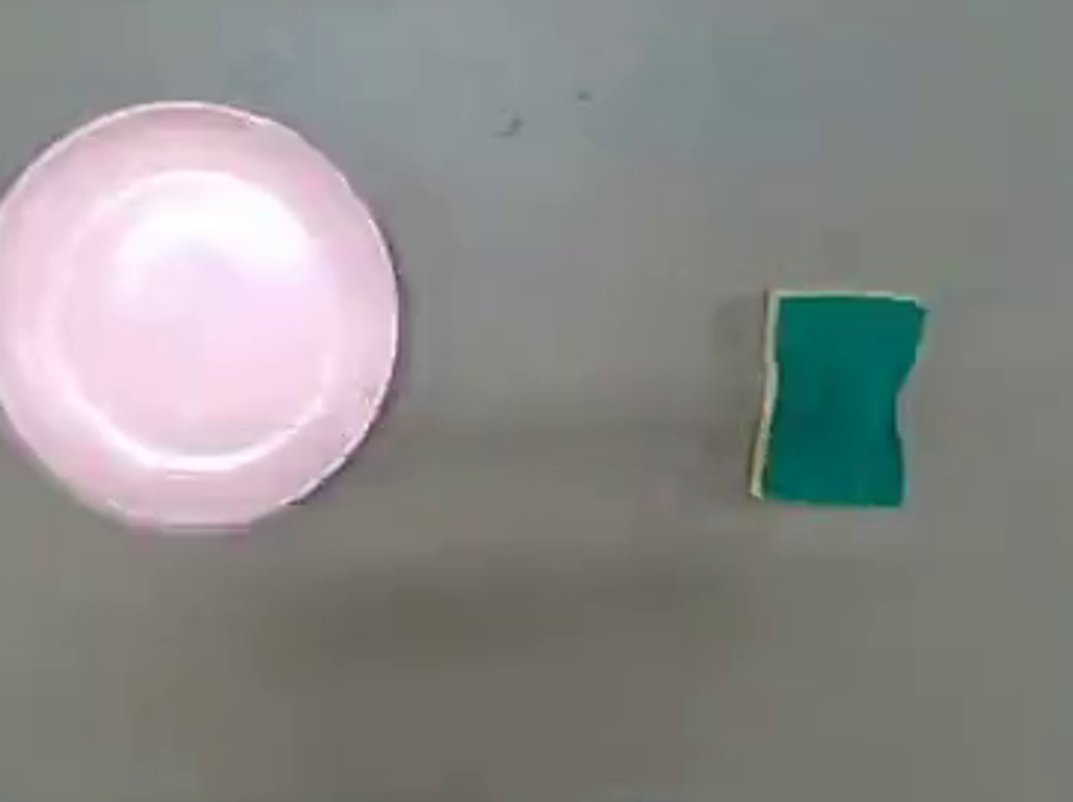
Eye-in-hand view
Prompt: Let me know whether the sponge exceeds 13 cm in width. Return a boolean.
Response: false

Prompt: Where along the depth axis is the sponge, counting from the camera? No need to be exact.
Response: Its depth is about 54 cm.

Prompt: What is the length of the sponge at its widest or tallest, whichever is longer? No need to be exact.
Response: It measures roughly 10 cm.

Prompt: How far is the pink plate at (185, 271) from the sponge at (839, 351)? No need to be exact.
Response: Straight line: 31 cm.

